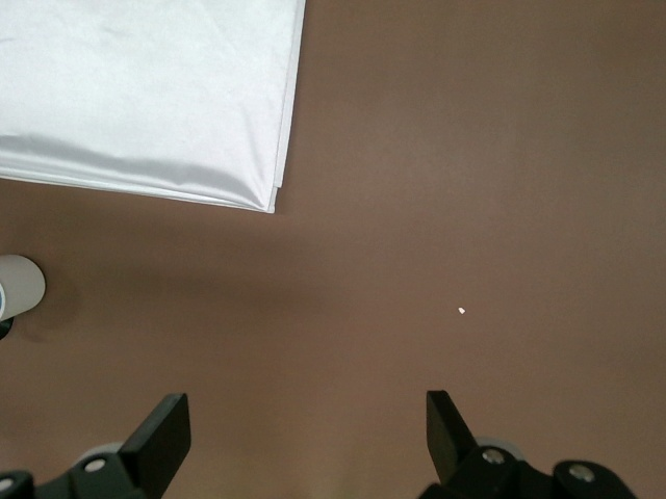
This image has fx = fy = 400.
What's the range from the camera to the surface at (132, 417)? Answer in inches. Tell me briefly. Roughly 25 inches from the viewpoint.
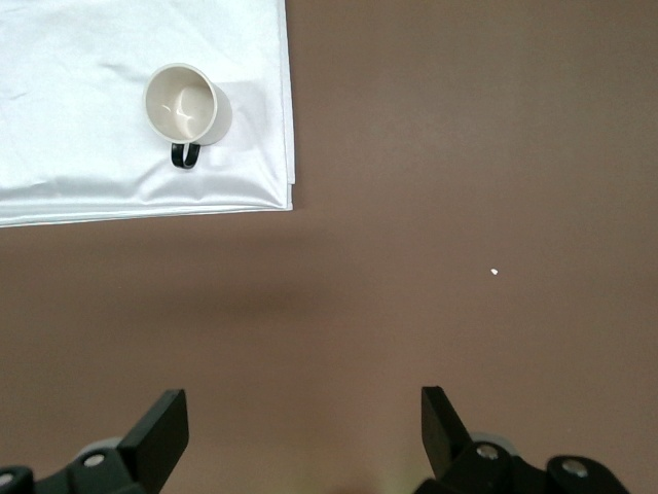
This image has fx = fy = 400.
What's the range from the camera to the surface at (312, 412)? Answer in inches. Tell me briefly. Roughly 25 inches from the viewpoint.
